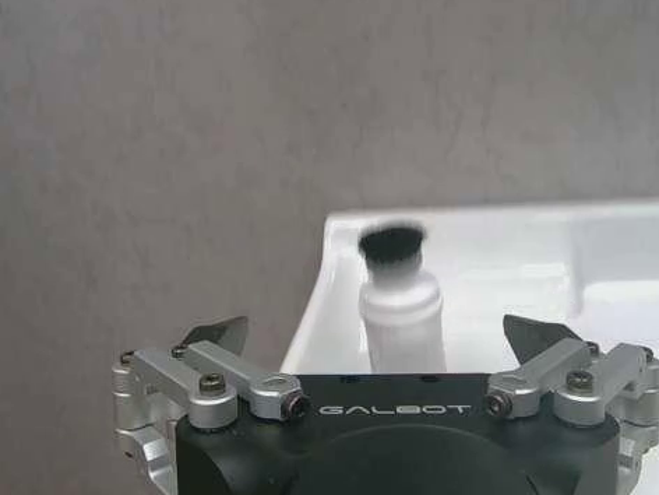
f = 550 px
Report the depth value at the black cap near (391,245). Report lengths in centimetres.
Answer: 25.0cm.
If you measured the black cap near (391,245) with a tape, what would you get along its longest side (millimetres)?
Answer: 28mm.
